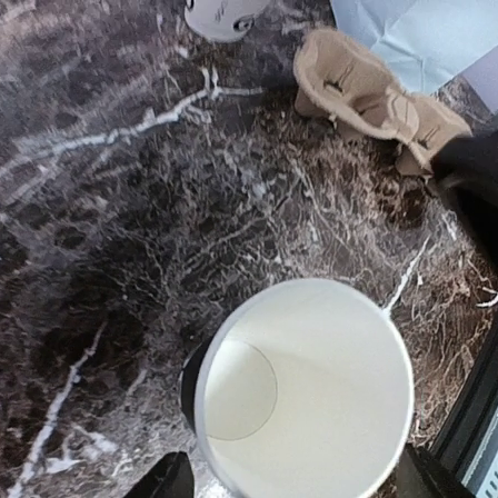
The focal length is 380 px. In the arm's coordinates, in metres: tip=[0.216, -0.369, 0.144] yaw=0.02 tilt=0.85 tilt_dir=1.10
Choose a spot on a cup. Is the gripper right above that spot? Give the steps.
Cup: pixel (223, 21)
Spot straight below the gripper: (188, 424)
Error right in the picture ≈ -0.005 m (measured in the arm's xy plane; from this camera angle, the point appears right of the landing spot)
Error up in the picture ≈ 0.294 m
Picture right, in the arm's axes = (cos(yaw), sin(yaw)) = (cos(0.02), sin(0.02)) = (1.000, 0.020)
Picture up, in the arm's axes = (-sin(yaw), cos(yaw)) = (-0.020, 1.000)
Move = error right × picture right + error up × picture up = -0.005 × (1.000, 0.020) + 0.294 × (-0.020, 1.000) = (-0.011, 0.294) m
Target = tip + move = (0.216, -0.369) + (-0.011, 0.294) = (0.205, -0.075) m
Length of the move = √((-0.011)² + 0.294²) = 0.294 m
Lined up (within 0.02 m)? 0.294 ≥ 0.02, so no
